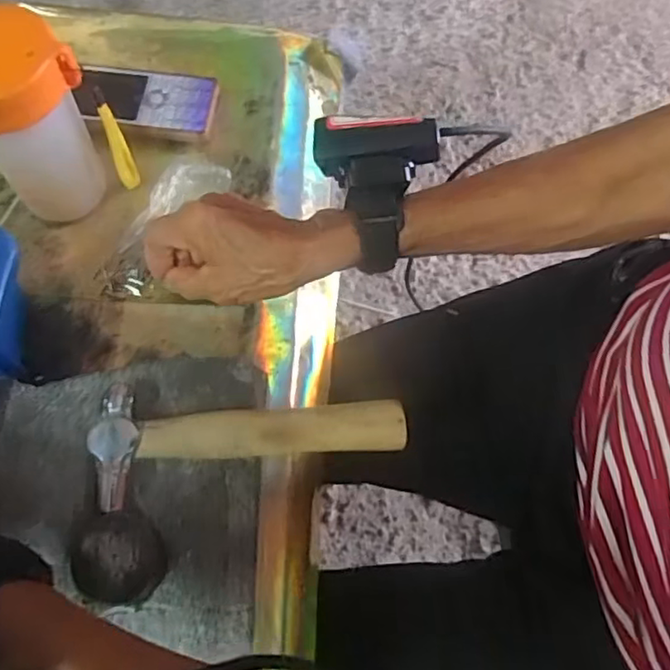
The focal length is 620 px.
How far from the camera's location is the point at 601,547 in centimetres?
31.3

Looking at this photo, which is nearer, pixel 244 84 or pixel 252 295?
pixel 252 295

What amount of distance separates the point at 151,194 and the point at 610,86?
1.075 metres

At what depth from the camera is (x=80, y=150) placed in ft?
1.256

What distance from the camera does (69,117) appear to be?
0.363 meters

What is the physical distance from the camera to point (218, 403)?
12.74 inches

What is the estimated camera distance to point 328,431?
305mm

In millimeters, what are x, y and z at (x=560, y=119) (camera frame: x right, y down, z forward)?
(416, -402, 1148)

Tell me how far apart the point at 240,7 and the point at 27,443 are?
3.904ft

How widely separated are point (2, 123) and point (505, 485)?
15.41 inches

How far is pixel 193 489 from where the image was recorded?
30.6 centimetres

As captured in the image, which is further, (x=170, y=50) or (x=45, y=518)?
(x=170, y=50)

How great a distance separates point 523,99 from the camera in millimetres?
1174

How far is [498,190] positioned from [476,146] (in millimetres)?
839

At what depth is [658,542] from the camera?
11.20 inches

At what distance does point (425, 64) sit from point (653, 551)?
1.113 meters

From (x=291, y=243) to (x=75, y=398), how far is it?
5.63 inches

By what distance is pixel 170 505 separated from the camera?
0.992 ft

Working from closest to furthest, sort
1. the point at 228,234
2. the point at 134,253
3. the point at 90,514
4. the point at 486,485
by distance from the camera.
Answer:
the point at 90,514 < the point at 228,234 < the point at 134,253 < the point at 486,485

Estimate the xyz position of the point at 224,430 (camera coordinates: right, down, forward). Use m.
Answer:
(-0.055, 0.046, 0.304)

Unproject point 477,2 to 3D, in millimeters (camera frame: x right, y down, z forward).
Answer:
(296, -697, 1269)

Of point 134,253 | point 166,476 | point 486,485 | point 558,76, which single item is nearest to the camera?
point 166,476

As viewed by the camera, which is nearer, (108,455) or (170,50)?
(108,455)
